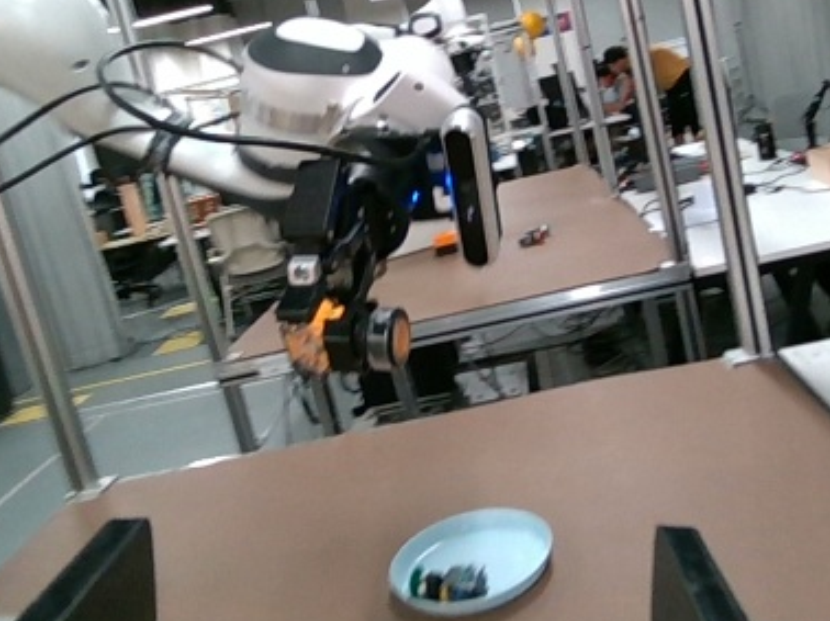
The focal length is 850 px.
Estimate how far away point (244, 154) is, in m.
0.656
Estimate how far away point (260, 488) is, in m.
1.295
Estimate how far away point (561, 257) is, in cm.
239.1
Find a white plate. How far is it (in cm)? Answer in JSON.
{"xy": [508, 543], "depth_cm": 96.0}
